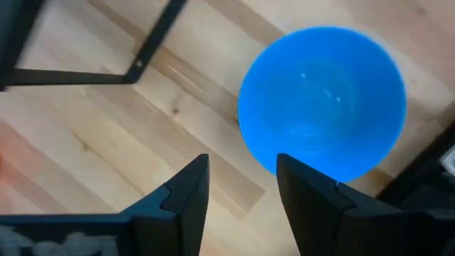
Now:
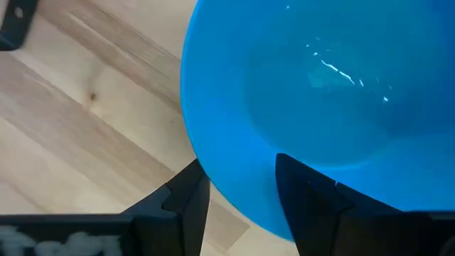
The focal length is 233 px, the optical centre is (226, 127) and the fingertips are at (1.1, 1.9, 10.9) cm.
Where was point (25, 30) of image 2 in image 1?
[141, 73]
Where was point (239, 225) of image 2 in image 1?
[257, 191]
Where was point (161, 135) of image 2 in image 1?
[215, 134]
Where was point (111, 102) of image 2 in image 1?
[186, 115]
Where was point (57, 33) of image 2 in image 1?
[159, 75]
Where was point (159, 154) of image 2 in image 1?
[212, 146]
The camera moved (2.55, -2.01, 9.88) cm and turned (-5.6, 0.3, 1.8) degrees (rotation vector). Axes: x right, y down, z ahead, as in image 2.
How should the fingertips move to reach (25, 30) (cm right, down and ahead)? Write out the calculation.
Same point in image 1: (141, 73)
Lens distortion: small
With the camera's turn undone = (141, 73) rotated by (5.6, -0.3, -1.8) degrees = (135, 51)
Disparity in x = 135 - 25 = 110 px
Pixels from centre = 135 - 226 = -91 px
Depth = (focal length * move right - pixels from centre * move ahead) / disparity = (233 * 2.55 - (-91) * 9.88) / 110 = (594.15 - (-899.08)) / 110 = 1493.23 / 110 = 13.6 cm
Right of the camera ≈ -11.9 cm
Down from the camera ≈ -5.7 cm
From the fingertips = (right, down, depth) - fingertips = (-11.9, -5.7, 13.6) - (1.1, 1.9, 10.9) = (-13.0, -7.6, 2.7) cm
Between the fingers? no
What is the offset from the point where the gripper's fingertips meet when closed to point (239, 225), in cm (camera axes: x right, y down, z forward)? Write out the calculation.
Same point in image 1: (257, 191)
Lens distortion: small
With the camera's turn undone = (257, 191) rotated by (5.6, -0.3, -1.8) degrees = (257, 166)
Disparity in y = 166 - 225 = -59 px
Pixels from centre = 166 - 127 = 39 px
Depth = (focal length * move down - pixels from centre * move ahead) / disparity = (233 * (-2.01) - 39 * 9.88) / (-59) = (-468.33 - 385.32) / (-59) = -853.65 / (-59) = 14.5 cm
Right of the camera = (x - centre x) * depth / focal length = (239 - 226) * 14.5 / 233 = 0.8 cm
Down from the camera = (y - centre y) * depth / focal length = (225 - 127) * 14.5 / 233 = 6.1 cm
From the fingertips = (right, down, depth) - fingertips = (0.8, 6.1, 14.5) - (1.1, 1.9, 10.9) = (-0.3, 4.2, 3.6) cm
Between the fingers? no
